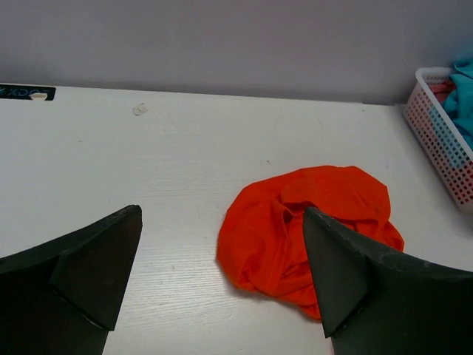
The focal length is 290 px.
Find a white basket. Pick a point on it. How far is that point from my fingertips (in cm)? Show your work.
Where the fingertips would meet: pixel (220, 213), depth: about 14.9 cm
White basket: pixel (448, 151), depth: about 56.9 cm
Forward = object depth - fingertip depth = 56.9 - 14.9 = 42.0 cm
Right of the fingertips: about 43.8 cm
Down from the fingertips: about -7.3 cm
Distance = sqrt(forward^2 + right^2 + down^2) = sqrt(42.0^2 + 43.8^2 + (-7.3)^2) = 61.1 cm
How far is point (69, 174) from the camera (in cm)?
46.5
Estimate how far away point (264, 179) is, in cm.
53.4
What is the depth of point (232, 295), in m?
0.420
